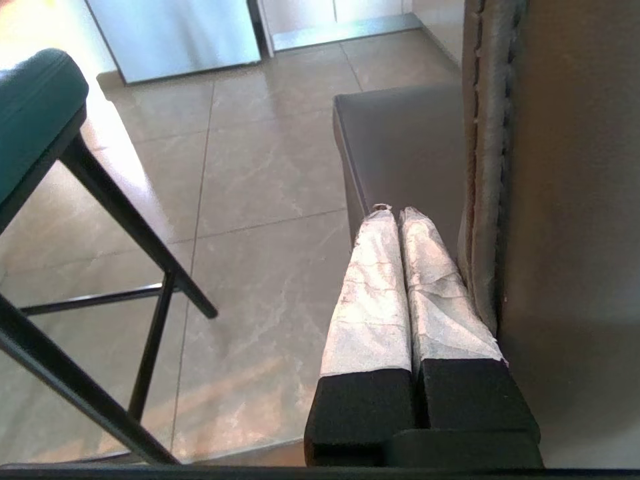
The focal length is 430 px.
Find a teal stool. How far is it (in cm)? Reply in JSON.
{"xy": [7, 94], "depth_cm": 46.4}
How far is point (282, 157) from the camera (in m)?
1.484
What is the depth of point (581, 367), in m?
0.106
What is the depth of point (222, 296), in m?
1.059
